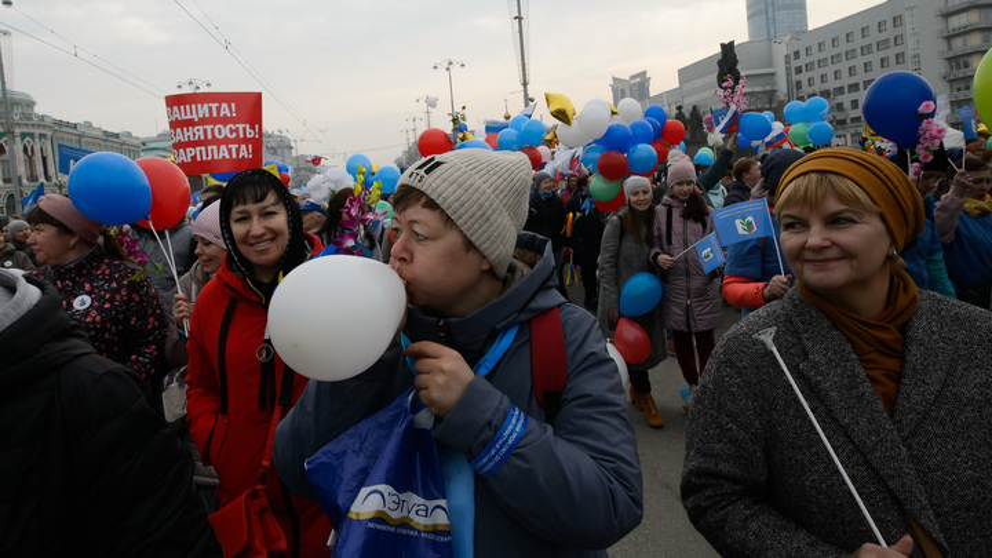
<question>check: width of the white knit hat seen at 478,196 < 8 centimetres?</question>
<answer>no</answer>
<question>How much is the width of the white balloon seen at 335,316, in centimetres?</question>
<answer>20 centimetres</answer>
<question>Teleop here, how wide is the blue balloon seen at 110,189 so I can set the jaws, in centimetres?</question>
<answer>19 centimetres</answer>
